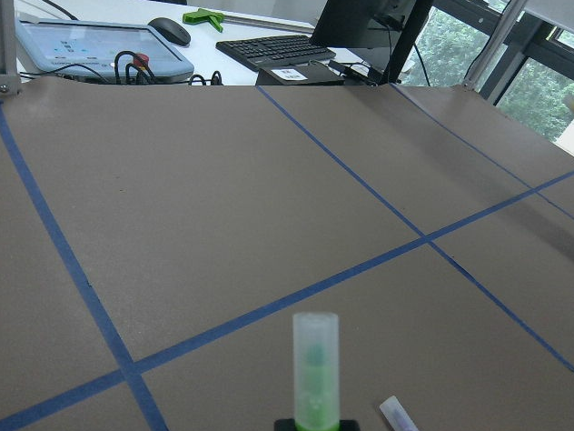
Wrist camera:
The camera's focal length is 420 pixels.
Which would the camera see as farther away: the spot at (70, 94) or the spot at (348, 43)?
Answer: The spot at (348, 43) is deeper.
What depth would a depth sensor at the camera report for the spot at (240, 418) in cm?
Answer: Roughly 29.2 cm.
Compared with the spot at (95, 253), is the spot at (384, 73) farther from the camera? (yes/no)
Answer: Yes.
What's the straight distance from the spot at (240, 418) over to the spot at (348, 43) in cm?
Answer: Around 93.4 cm, point to point.
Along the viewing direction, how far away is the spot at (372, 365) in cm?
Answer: Roughly 36.6 cm.
